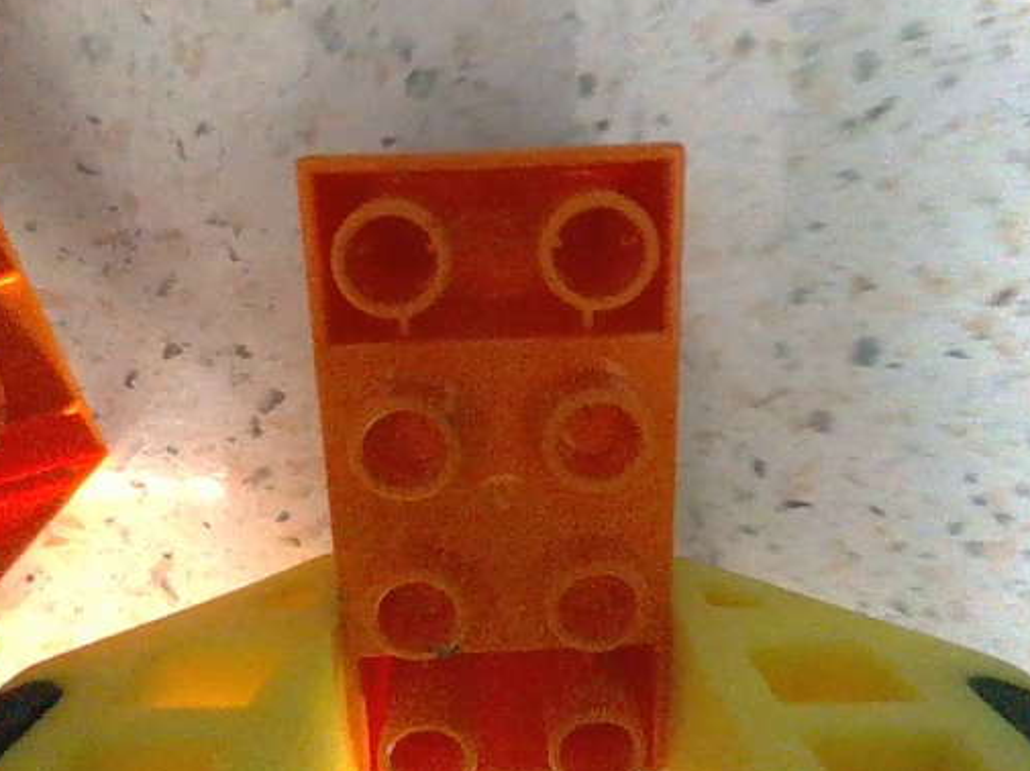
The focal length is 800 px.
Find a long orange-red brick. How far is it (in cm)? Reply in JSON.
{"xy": [490, 415], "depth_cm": 7.3}
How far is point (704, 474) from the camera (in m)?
0.101
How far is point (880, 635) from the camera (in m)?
0.070
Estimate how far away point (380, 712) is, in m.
0.082
